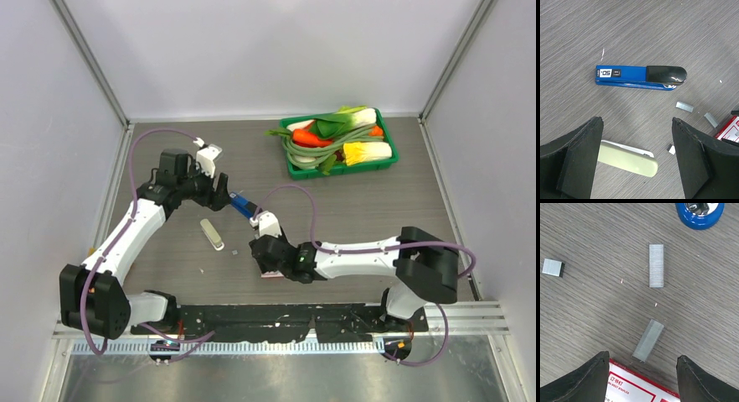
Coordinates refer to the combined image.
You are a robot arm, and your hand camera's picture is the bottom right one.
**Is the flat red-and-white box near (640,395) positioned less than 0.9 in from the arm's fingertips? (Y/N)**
N.

